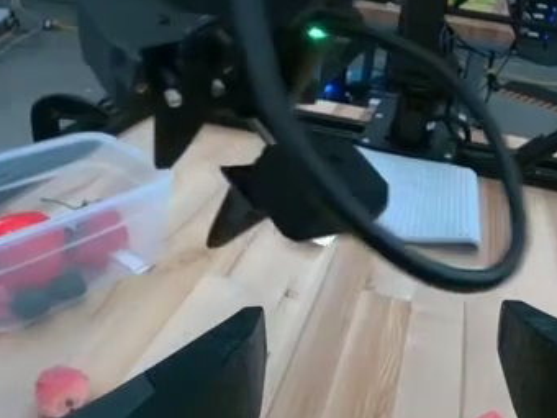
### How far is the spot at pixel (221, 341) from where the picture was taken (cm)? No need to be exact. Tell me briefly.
About 9 centimetres from the camera.

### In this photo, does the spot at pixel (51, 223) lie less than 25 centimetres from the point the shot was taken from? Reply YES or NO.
NO

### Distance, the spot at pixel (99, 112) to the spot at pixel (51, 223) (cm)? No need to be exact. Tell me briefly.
Around 35 centimetres.

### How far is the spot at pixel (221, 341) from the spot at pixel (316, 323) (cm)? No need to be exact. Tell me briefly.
Around 33 centimetres.

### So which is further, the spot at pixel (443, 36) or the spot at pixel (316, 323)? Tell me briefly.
That would be the spot at pixel (443, 36).

